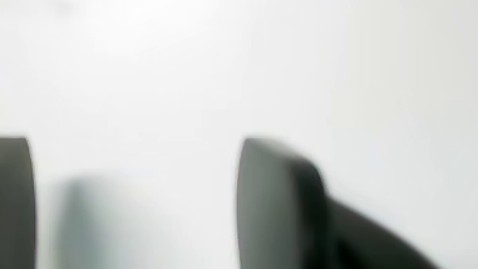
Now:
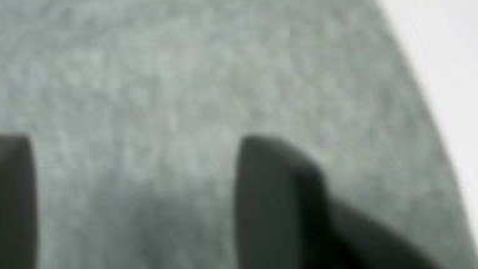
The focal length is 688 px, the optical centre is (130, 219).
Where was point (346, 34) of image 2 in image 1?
out of view
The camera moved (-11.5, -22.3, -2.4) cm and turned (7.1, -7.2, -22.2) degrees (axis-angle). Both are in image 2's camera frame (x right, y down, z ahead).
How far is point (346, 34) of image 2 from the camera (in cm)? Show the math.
Match in image 1: out of view, so can't triangulate
Estimated depth: about 20.1 cm
